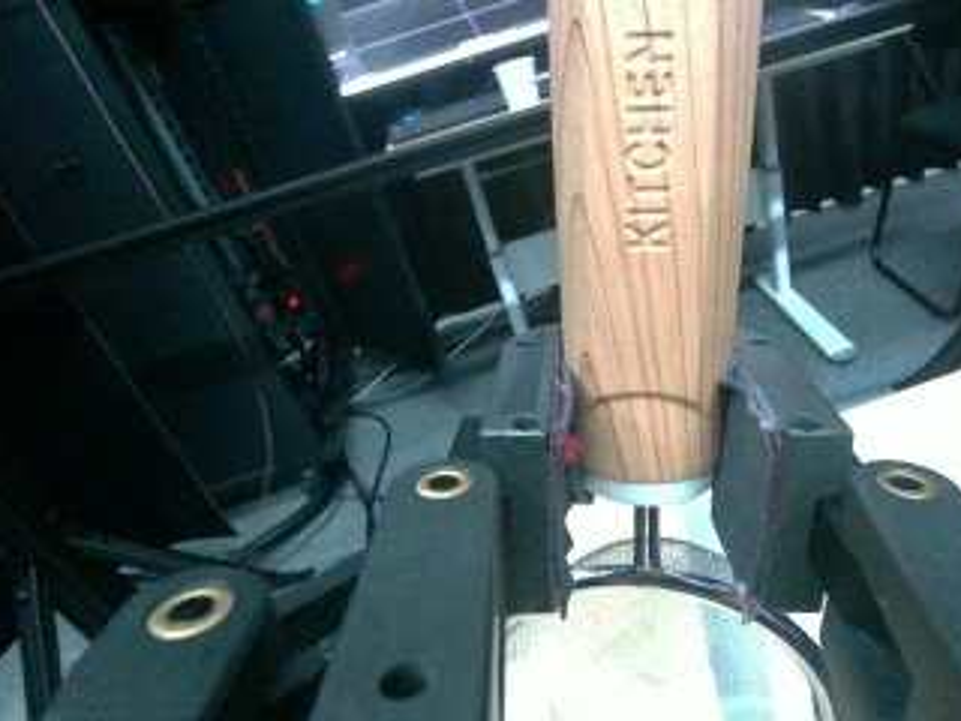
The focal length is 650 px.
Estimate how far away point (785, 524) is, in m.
0.08
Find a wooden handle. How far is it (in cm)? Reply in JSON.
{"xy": [653, 58], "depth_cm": 7.9}
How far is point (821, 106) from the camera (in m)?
2.12
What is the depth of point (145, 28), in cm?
160.2
